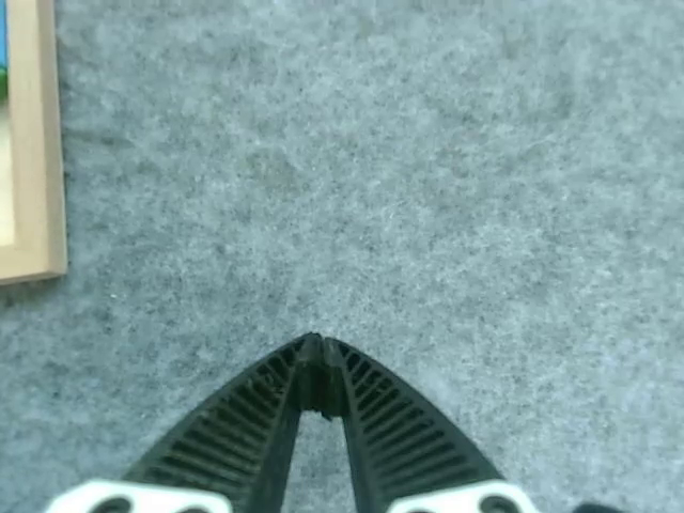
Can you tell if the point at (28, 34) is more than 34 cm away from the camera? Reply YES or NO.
NO
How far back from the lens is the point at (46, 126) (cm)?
13.8 cm
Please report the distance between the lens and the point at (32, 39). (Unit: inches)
5.5 in
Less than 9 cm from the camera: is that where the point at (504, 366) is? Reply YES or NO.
NO
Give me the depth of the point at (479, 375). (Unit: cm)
13.4 cm
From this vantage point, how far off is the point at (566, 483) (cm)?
12.9 cm
